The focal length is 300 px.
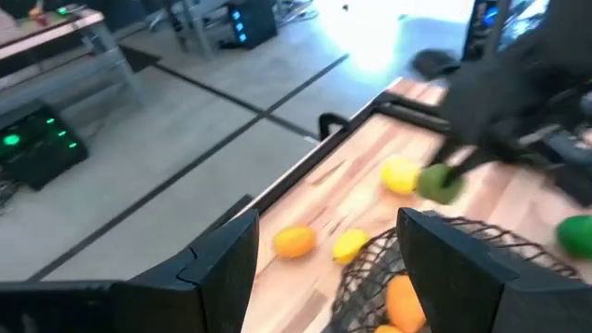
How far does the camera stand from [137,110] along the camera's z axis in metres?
2.92

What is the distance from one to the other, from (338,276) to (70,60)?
142.24 inches

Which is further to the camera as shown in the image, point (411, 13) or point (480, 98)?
point (411, 13)

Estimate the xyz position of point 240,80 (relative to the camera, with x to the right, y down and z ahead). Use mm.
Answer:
(-561, -860, 3047)

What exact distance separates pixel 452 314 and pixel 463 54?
2998mm

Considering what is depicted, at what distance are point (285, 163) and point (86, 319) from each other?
6.522 feet

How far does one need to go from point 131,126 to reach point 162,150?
0.59 meters

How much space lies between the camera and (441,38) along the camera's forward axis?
2.97m

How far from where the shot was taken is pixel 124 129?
8.902 ft

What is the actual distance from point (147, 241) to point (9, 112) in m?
1.63

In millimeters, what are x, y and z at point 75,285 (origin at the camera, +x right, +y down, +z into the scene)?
(-26, 14, 36)

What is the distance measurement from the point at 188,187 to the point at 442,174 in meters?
1.93

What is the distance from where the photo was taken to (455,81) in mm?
261

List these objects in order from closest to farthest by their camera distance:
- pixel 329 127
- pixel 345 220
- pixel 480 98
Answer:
pixel 480 98, pixel 345 220, pixel 329 127

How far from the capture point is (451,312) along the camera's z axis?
0.07 metres

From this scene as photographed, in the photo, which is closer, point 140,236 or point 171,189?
point 140,236

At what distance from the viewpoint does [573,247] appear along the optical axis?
450 mm

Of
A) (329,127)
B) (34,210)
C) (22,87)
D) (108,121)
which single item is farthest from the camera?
(108,121)

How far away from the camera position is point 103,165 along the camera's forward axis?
2.38 metres

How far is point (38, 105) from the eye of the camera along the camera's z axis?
231.2 cm

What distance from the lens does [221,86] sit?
3027 millimetres

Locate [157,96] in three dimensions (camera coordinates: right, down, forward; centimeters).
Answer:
(-141.1, -70.9, 307.8)

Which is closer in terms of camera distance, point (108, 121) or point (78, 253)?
point (78, 253)
